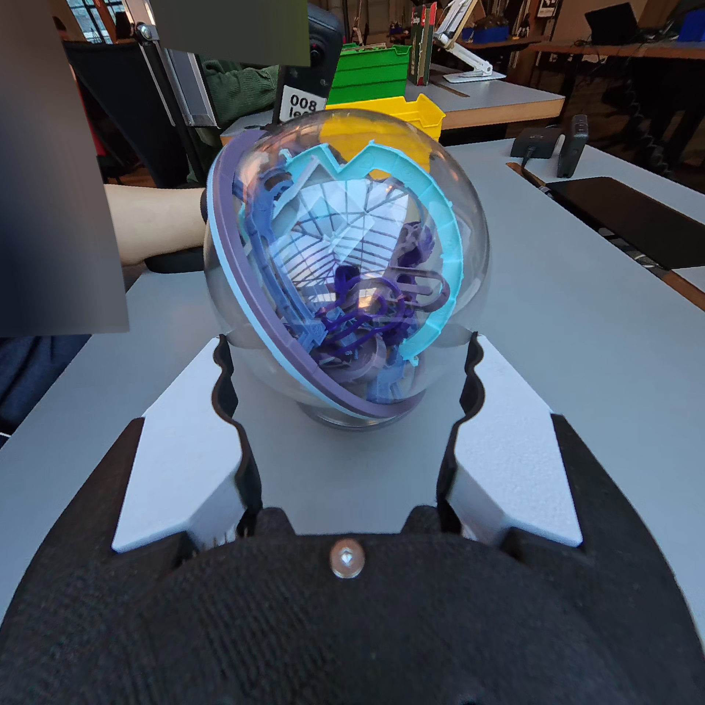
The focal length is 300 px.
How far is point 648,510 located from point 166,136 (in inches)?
64.03

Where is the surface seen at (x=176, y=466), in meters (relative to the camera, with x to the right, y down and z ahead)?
(-0.042, 0.027, 0.070)

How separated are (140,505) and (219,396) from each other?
36 mm

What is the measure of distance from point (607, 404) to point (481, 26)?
465.6cm

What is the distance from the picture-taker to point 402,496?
178mm

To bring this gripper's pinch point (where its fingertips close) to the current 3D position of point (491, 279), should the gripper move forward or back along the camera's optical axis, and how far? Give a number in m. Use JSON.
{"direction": "forward", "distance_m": 0.162}

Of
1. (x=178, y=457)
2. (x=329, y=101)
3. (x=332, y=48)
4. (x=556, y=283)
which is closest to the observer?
(x=178, y=457)

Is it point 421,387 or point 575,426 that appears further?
point 575,426

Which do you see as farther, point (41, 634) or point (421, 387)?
point (421, 387)

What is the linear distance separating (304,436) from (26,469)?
20.2 centimetres

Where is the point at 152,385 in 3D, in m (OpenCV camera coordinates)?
(-0.175, 0.029, 0.258)

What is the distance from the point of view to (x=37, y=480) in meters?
0.21

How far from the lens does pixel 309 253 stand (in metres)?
0.12

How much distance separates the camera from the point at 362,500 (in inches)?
7.03

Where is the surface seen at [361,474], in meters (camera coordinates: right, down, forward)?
(0.006, 0.078, 0.189)

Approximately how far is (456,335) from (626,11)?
258.8 cm

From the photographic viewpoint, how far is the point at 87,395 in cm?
25.8

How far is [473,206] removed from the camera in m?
0.14

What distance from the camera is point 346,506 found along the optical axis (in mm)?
177

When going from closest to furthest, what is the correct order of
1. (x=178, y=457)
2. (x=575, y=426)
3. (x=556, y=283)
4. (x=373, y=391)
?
(x=178, y=457) < (x=373, y=391) < (x=575, y=426) < (x=556, y=283)

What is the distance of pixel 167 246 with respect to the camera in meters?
0.38

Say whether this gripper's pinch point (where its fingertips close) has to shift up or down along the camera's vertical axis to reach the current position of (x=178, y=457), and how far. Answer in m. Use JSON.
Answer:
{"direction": "down", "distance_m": 0.039}

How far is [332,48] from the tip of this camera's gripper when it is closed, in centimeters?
24.7

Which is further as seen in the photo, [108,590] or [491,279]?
[491,279]

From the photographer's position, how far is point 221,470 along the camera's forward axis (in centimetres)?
6.9

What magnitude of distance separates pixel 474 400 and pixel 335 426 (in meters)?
0.13

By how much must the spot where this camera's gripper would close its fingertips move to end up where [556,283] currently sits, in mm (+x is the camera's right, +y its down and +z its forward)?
(209, -57, 147)
